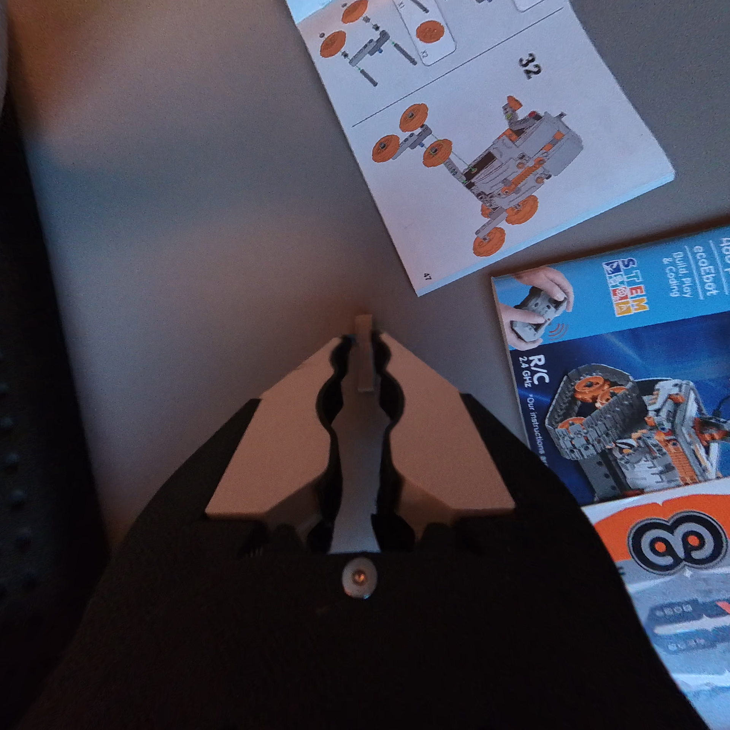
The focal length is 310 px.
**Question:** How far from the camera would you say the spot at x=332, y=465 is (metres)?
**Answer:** Its depth is about 0.075m.

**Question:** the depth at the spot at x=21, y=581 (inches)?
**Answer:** About 6.6in.

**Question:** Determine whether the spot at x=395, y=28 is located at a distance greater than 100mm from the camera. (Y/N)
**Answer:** Y

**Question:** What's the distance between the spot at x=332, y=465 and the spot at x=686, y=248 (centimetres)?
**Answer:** roughly 17.0cm

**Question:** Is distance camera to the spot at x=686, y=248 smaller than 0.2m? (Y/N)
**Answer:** Y

